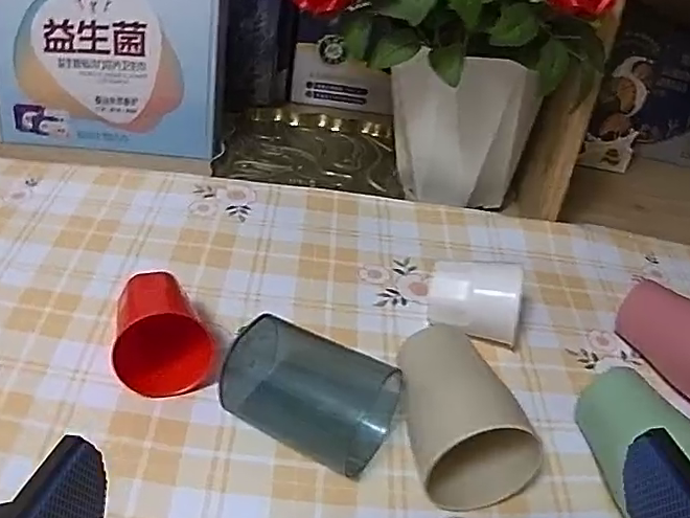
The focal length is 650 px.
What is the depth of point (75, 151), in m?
0.68
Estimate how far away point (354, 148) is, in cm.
77.3
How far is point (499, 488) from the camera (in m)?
0.36
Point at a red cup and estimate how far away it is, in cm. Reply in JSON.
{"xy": [164, 352], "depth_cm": 40.7}
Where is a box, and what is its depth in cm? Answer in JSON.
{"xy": [106, 36], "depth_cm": 61.4}
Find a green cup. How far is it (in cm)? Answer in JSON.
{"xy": [617, 408], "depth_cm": 37.5}
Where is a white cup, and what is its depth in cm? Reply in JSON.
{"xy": [478, 299], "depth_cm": 45.1}
